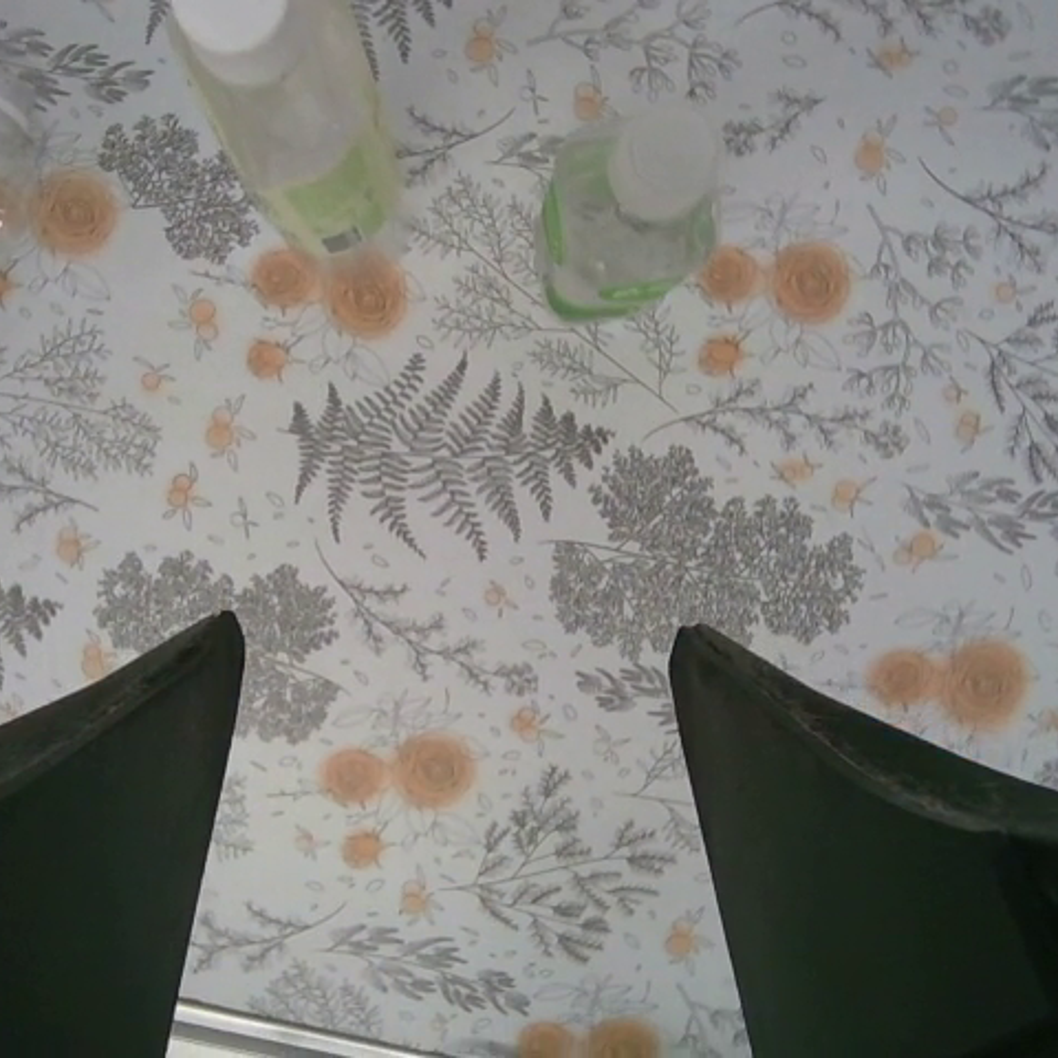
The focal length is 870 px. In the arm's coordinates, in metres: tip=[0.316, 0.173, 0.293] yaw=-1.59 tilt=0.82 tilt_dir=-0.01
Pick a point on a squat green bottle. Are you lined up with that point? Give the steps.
Squat green bottle: at (616, 232)
Where the gripper would land if lowered straight down: (469, 536)
Offset right in the picture ~ 0.052 m
Offset up in the picture ~ 0.113 m
Picture right, in the arm's axes = (cos(yaw), sin(yaw)) = (cos(-1.59), sin(-1.59)) = (-0.019, -1.000)
Picture up, in the arm's axes = (-sin(yaw), cos(yaw)) = (1.000, -0.019)
Move = offset right * picture right + offset up * picture up = 0.052 * (-0.019, -1.000) + 0.113 * (1.000, -0.019) = (0.112, -0.054) m
Goal = tip + move = (0.316, 0.173) + (0.112, -0.054) = (0.428, 0.119) m
Length of the move = sqrt(0.112**2 + (-0.054)**2) = 0.124 m
Lined up (within 0.02 m)? 0.124 >= 0.02, so no
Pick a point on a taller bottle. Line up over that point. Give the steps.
Taller bottle: at (307, 133)
Where the gripper would land if lowered straight down: (469, 536)
Offset right in the picture ~ -0.044 m
Offset up in the picture ~ 0.124 m
Picture right, in the arm's axes = (cos(yaw), sin(yaw)) = (cos(-1.59), sin(-1.59)) = (-0.019, -1.000)
Picture up, in the arm's axes = (-sin(yaw), cos(yaw)) = (1.000, -0.019)
Move = offset right * picture right + offset up * picture up = -0.044 * (-0.019, -1.000) + 0.124 * (1.000, -0.019) = (0.125, 0.042) m
Goal = tip + move = (0.316, 0.173) + (0.125, 0.042) = (0.441, 0.215) m
Length of the move = sqrt(0.125**2 + 0.042**2) = 0.132 m
Lined up before the move (within 0.02 m)? 0.132 >= 0.02, so no
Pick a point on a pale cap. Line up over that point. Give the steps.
Pale cap: at (664, 155)
Where the gripper would land if lowered straight down: (469, 536)
Offset right in the picture ~ 0.061 m
Offset up in the picture ~ 0.126 m
Picture right, in the arm's axes = (cos(yaw), sin(yaw)) = (cos(-1.59), sin(-1.59)) = (-0.019, -1.000)
Picture up, in the arm's axes = (-sin(yaw), cos(yaw)) = (1.000, -0.019)
Move = offset right * picture right + offset up * picture up = 0.061 * (-0.019, -1.000) + 0.126 * (1.000, -0.019) = (0.125, -0.063) m
Goal = tip + move = (0.316, 0.173) + (0.125, -0.063) = (0.441, 0.110) m
Length of the move = sqrt(0.125**2 + (-0.063)**2) = 0.140 m
Lined up before the move (within 0.02 m)? 0.140 >= 0.02, so no
